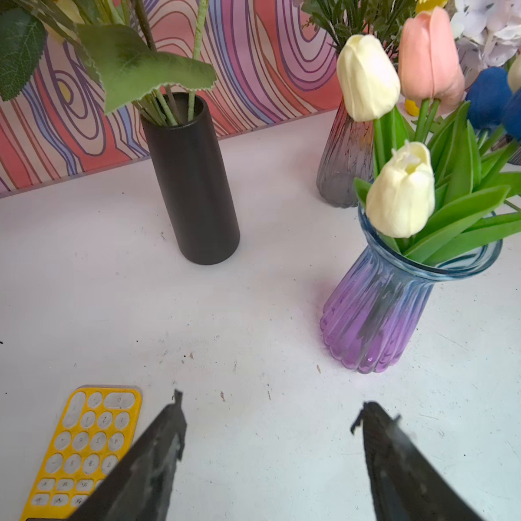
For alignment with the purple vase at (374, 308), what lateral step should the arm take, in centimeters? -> 9.6 cm right
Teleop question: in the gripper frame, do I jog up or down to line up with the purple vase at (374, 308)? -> down
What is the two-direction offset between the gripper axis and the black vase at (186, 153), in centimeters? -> 8.9 cm left, then 4.0 cm up
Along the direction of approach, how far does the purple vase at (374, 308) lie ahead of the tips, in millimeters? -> 158 mm
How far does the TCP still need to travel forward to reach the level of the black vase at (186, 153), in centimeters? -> 26.0 cm
